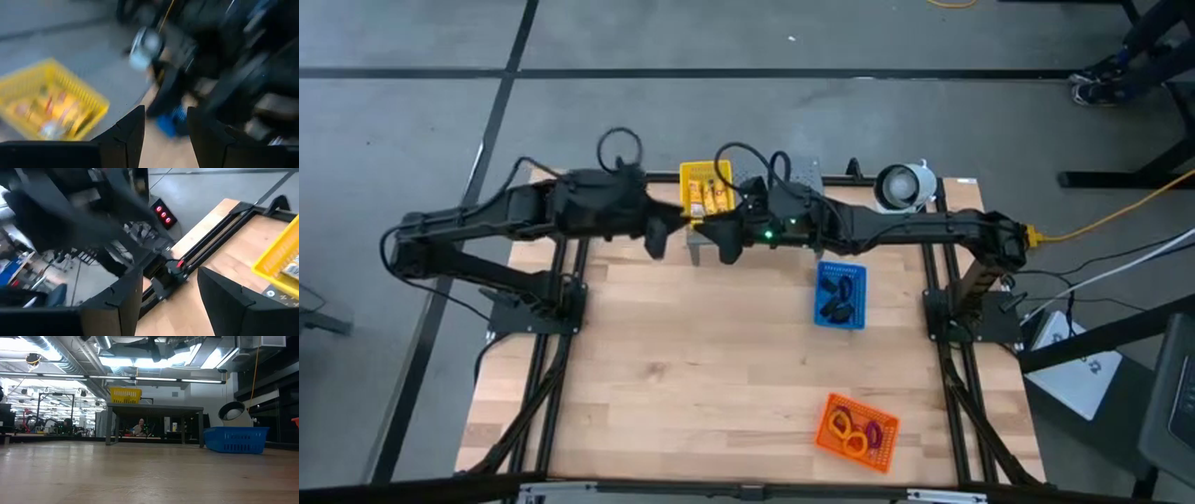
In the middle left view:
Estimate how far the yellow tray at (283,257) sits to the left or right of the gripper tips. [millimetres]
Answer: Right: 163mm.
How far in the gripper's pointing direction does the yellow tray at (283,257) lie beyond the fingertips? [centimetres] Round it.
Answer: About 10cm.
